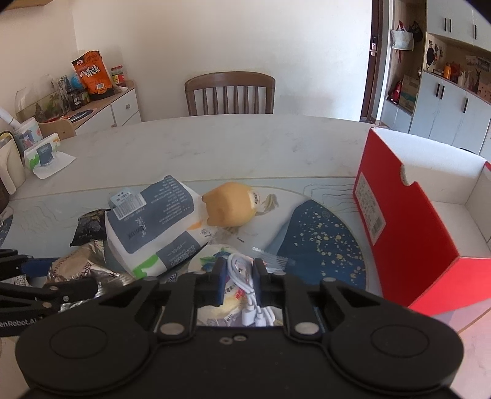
- To swap the places of the orange toy and the tissue pack, which way in the image must the orange toy move, left or right?
- left
- If the image were spun half a turn in its own plane, would the orange toy lie to the right or left of the tissue pack?
- left
- In a selfie-style mirrored version of this photo, is the open red box at (396,215) on the right side?
- no
- Is the left half of the image free of the part of the open red box at (396,215)?
- yes
